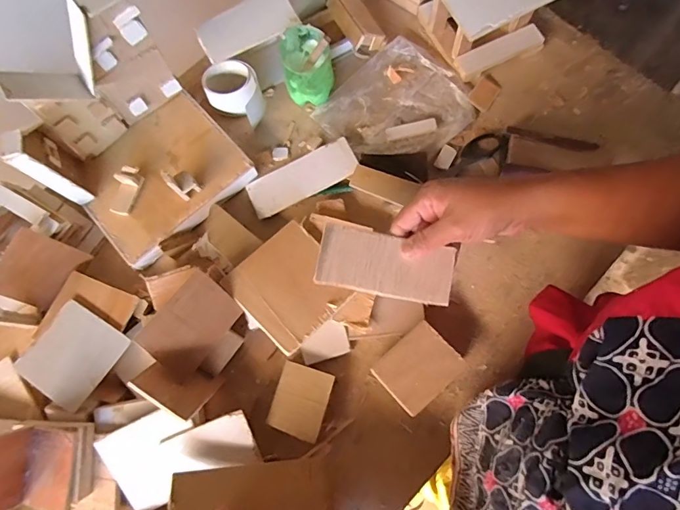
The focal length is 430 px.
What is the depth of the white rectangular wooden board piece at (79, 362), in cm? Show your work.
Edges: (105, 321), (43, 394)
Actual span ≈ 9.7 cm
Span in the image = sqrt((105 - 43)^2 + (394 - 321)^2) = 96 px
Distance from the camera = focal length * actual span / span in the image = 430 * 9.7 / 96 = 43.4 cm
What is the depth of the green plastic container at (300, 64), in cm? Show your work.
Edges: (300, 24), (314, 106)
Actual span ≈ 9.7 cm
Span in the image = sqrt((314 - 300)^2 + (106 - 24)^2) = 83 px
Distance from the camera = focal length * actual span / span in the image = 430 * 9.7 / 83 = 50.3 cm
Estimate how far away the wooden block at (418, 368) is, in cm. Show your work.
Edges: (390, 395), (448, 343)
Actual span ≈ 7.7 cm
Span in the image = sqrt((448 - 390)^2 + (395 - 343)^2) = 78 px
Distance from the camera = focal length * actual span / span in the image = 430 * 7.7 / 78 = 42.4 cm
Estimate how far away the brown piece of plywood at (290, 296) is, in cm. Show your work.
Edges: (257, 248), (323, 322)
Actual span ≈ 10.1 cm
Span in the image = sqrt((323 - 257)^2 + (322 - 248)^2) = 99 px
Distance from the camera = focal length * actual span / span in the image = 430 * 10.1 / 99 = 43.9 cm
